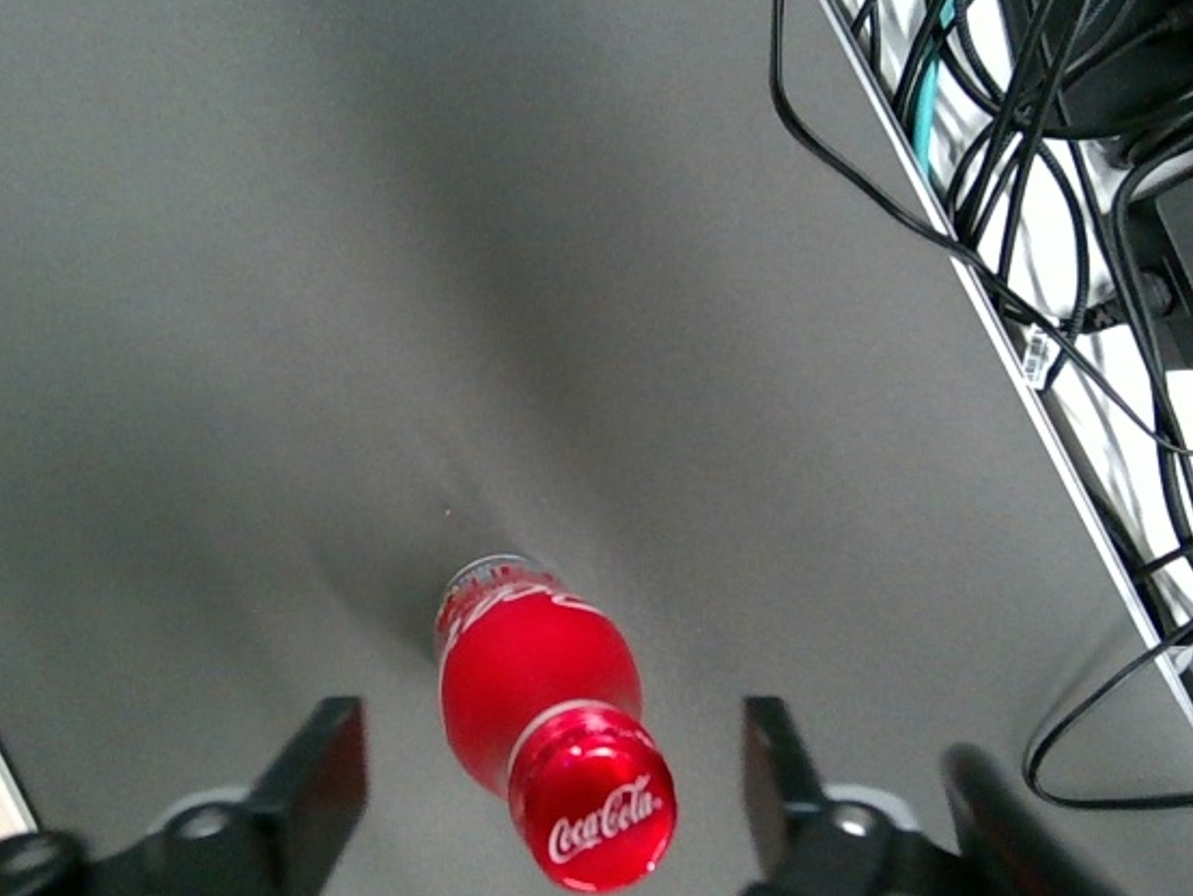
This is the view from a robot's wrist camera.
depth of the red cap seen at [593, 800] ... 13.5 centimetres
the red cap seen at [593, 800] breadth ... 2.6 centimetres
